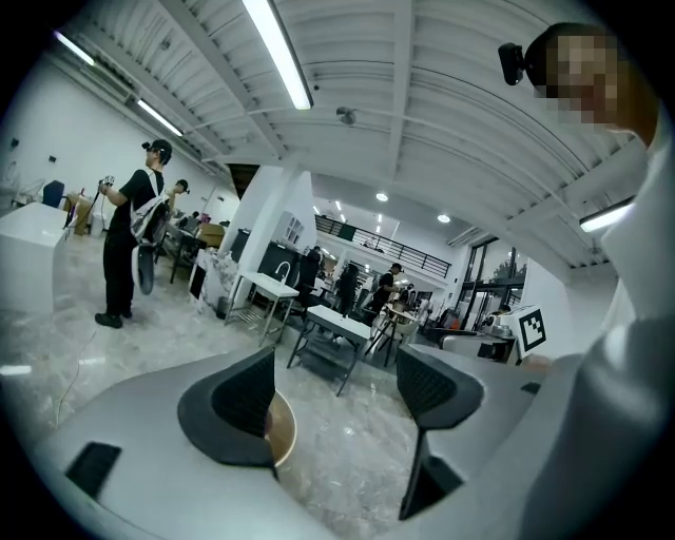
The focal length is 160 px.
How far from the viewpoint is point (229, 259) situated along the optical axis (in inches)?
81.77

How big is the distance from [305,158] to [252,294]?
240.3cm

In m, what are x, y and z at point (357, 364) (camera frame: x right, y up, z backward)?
(0.253, -1.239, -1.916)

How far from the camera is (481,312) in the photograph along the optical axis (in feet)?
13.907

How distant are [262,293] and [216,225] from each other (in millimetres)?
2235

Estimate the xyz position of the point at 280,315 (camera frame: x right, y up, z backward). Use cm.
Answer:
(-89.1, -70.6, -234.0)

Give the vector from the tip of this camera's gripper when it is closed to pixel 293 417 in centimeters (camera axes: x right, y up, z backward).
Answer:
(-23.8, -71.8, -53.8)

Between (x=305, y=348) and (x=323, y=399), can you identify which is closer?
(x=323, y=399)

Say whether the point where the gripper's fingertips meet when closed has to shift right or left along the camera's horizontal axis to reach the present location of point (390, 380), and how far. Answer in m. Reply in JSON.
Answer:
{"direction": "right", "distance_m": 0.691}

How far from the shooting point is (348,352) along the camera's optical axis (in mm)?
1804

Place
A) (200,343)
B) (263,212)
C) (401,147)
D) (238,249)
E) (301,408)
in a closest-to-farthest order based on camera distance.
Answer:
1. (301,408)
2. (200,343)
3. (401,147)
4. (263,212)
5. (238,249)

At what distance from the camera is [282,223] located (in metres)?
3.860

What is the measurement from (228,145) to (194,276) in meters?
3.099

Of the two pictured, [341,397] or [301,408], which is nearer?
[301,408]

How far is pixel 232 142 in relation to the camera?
2566 mm

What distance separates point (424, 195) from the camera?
1.958 meters

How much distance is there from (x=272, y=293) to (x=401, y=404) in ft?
7.131

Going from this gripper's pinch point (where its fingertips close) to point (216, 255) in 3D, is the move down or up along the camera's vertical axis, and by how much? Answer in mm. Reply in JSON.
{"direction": "up", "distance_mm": 254}

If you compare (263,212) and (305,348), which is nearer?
(305,348)

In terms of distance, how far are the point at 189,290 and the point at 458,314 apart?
25.157 ft

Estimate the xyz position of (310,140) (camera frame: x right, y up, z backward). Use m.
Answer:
(-0.420, 2.008, -2.063)

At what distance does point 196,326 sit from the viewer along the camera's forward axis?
152.3 centimetres

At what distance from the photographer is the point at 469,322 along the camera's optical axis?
4.628 metres

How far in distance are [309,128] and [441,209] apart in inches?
88.01

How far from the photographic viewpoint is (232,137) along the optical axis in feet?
7.790

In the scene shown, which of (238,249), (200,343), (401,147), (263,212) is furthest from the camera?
(238,249)

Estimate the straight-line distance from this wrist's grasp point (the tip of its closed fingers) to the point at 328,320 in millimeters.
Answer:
1605
